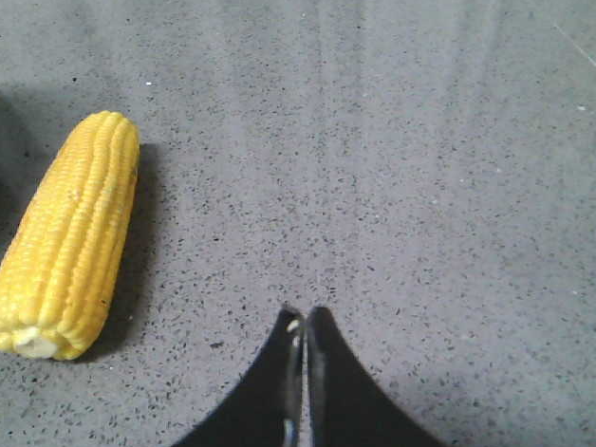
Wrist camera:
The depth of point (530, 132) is 0.315 meters.
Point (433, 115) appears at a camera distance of 0.335 meters.
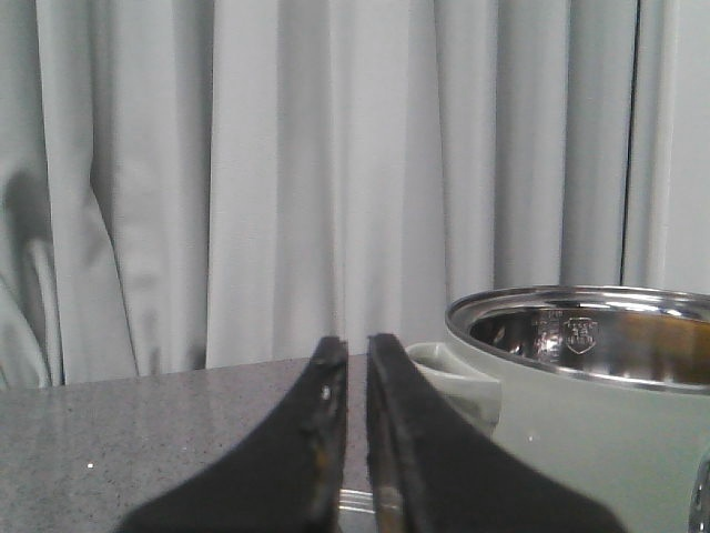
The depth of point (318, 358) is 0.100 meters.
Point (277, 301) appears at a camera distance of 0.692 meters.
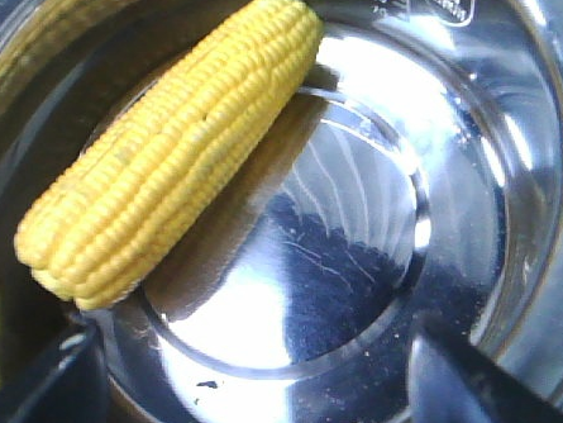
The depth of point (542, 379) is 0.146 meters.
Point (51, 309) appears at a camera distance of 0.249 meters.
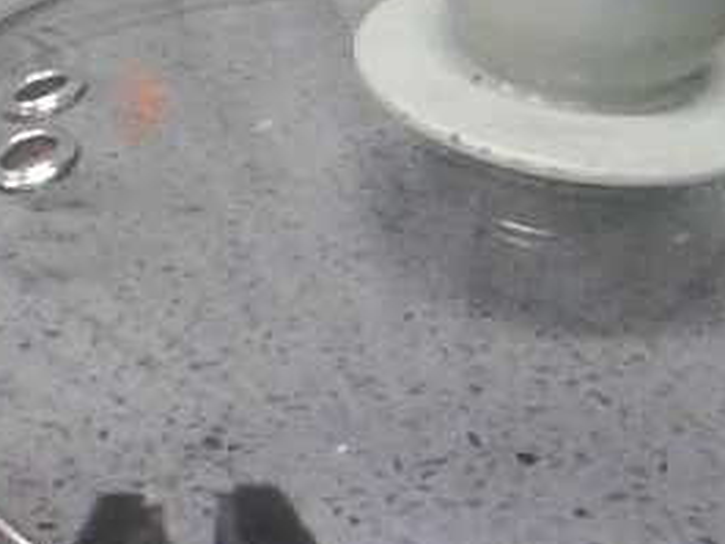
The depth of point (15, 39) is 0.298 meters.
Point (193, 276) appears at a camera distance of 0.231 meters.
